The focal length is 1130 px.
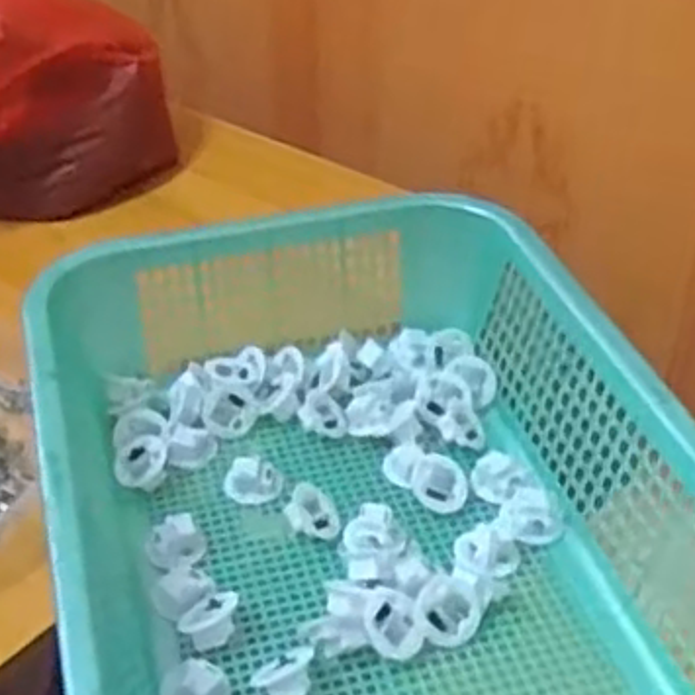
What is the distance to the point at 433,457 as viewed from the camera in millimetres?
652

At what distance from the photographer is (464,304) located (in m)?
0.736

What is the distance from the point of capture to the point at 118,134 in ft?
3.077

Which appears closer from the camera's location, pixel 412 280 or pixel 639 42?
pixel 412 280

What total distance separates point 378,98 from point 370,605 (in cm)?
61.1

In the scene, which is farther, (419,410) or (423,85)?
(423,85)

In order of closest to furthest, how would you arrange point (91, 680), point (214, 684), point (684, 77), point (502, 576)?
point (91, 680)
point (214, 684)
point (502, 576)
point (684, 77)

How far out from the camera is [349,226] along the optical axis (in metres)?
0.716

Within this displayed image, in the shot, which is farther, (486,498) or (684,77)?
(684,77)

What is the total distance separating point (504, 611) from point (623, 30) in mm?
453

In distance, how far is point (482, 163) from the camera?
3.230 feet

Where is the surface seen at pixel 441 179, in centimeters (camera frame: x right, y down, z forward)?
(8.4, -15.2, 103.8)

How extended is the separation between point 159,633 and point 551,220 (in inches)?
21.27

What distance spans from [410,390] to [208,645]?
0.714 feet

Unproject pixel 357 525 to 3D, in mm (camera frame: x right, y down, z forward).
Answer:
(5, 96, 621)

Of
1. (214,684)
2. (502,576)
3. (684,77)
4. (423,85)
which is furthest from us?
(423,85)

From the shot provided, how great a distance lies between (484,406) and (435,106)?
1.292ft

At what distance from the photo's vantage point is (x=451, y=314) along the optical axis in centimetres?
73.8

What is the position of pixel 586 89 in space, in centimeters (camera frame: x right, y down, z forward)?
(18.0, -19.7, 88.4)

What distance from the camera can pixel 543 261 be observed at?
2.209ft

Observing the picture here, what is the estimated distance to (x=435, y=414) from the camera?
684 mm

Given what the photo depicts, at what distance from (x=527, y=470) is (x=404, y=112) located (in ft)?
1.577

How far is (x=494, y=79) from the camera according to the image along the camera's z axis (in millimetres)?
945
